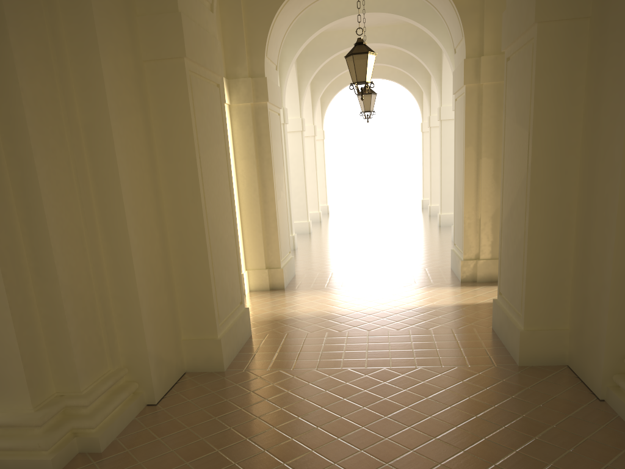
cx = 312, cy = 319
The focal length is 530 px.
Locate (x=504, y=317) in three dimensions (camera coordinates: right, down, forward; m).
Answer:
(2.45, -0.03, 6.81)

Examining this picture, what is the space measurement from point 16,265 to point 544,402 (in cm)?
500

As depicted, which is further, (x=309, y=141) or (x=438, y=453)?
(x=309, y=141)

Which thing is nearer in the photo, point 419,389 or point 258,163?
point 419,389

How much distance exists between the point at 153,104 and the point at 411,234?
1276 centimetres

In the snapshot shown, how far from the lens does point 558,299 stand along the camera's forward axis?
5.96 metres

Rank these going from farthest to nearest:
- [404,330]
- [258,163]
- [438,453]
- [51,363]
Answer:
1. [258,163]
2. [404,330]
3. [51,363]
4. [438,453]

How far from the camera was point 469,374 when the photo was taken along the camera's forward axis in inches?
237

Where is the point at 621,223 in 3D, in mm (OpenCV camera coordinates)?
(2732, -848, 4724)

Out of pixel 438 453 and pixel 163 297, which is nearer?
pixel 438 453

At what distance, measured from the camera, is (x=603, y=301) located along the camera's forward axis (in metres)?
5.06

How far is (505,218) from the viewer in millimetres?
6796

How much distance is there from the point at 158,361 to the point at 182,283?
1.05 meters

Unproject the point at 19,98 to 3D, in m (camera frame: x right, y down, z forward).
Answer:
(-2.34, -1.77, 4.27)

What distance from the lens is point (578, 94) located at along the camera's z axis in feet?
17.6

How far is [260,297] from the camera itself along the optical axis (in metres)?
10.3

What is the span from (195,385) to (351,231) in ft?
46.1

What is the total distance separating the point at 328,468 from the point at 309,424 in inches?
32.2

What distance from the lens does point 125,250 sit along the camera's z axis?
5331 millimetres

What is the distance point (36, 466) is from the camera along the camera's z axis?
178 inches

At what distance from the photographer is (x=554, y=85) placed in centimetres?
536

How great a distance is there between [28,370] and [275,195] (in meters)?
6.77

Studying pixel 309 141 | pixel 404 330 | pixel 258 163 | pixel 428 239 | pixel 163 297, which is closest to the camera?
pixel 163 297
